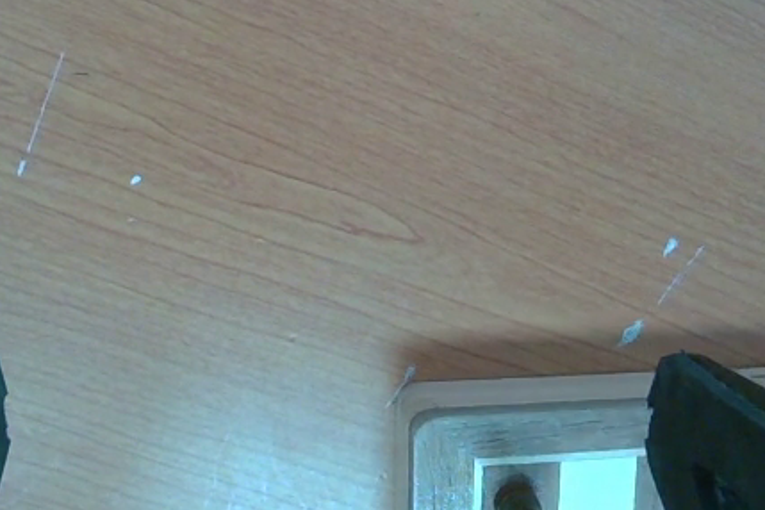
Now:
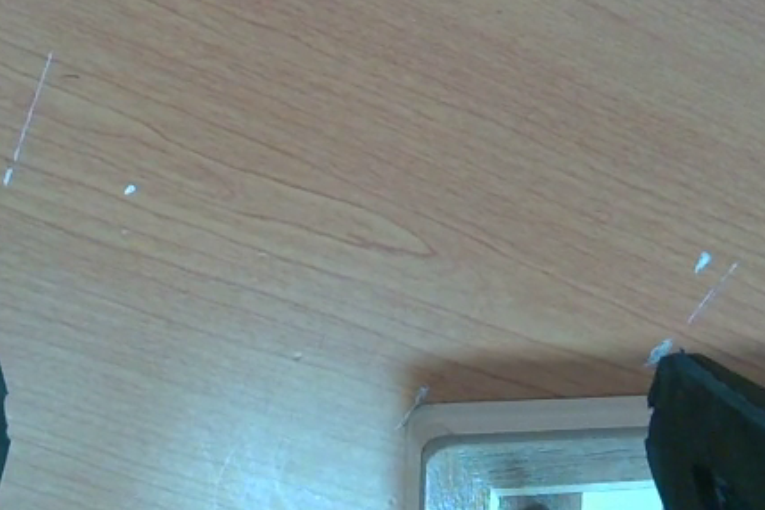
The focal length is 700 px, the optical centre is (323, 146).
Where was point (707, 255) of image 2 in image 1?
[674, 241]
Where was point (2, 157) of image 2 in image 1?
[16, 150]
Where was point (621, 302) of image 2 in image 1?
[595, 284]
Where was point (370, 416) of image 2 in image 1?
[361, 394]
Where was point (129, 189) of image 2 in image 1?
[135, 180]
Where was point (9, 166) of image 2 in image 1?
[23, 158]
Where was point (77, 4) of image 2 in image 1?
[87, 7]
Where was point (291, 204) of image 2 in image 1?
[286, 193]
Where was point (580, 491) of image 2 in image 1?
[559, 460]
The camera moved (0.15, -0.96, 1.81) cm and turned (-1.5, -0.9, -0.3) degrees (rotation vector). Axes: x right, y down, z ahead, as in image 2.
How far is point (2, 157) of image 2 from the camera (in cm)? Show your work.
Match in image 1: (16, 150)
Lens distortion: small
Without the rotation = (16, 150) rotated by (1.5, 0.9, 0.3) degrees = (29, 130)
Parallax in x = 29 - 2 = 27 px
Pixels from centre = 29 - 323 = -294 px
Depth = (focal length * move right - pixels from centre * move ahead) / parallax = (700 * 0.15 - (-294) * 1.81) / 27 = (105 - (-532.14)) / 27 = 637.14 / 27 = 23.6 cm
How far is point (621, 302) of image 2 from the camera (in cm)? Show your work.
Match in image 1: (595, 284)
Lens distortion: small
Without the rotation = (595, 284) rotated by (1.5, 0.9, 0.3) degrees = (606, 267)
Parallax in y = 267 - 302 = -35 px
Pixels from centre = 267 - 146 = 121 px
Depth = (focal length * move down - pixels from centre * move ahead) / parallax = (700 * (-0.96) - 121 * 1.81) / (-35) = (-672 - 219.01) / (-35) = -891.01 / (-35) = 25.5 cm
